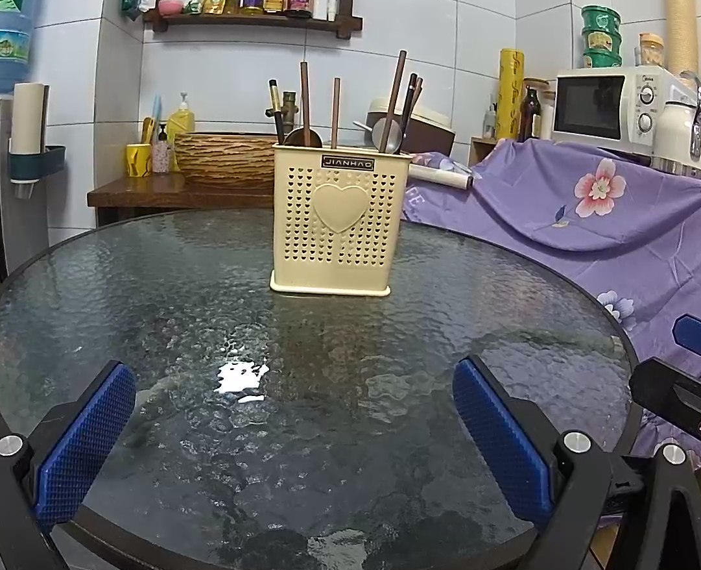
does the camera sit more than 9.7 centimetres from point [212, 426]
Yes or no? -> Yes.
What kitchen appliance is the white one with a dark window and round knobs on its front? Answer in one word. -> Microwave
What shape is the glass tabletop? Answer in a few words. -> Round
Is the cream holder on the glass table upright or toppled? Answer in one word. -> Upright
Depth-wise, point [594, 172] or the cream perforated utensil holder at [333, 226]: which comes first? -> The cream perforated utensil holder at [333, 226].
Tell me the distance between the microwave at [614, 112] and the cream perforated utensil holder at [333, 226]. Report lengths in centimeters. Round it. -> Roughly 98 centimetres.
What's the depth to the microwave at [614, 112]? Report lengths in centimeters. Round it. -> Roughly 86 centimetres.
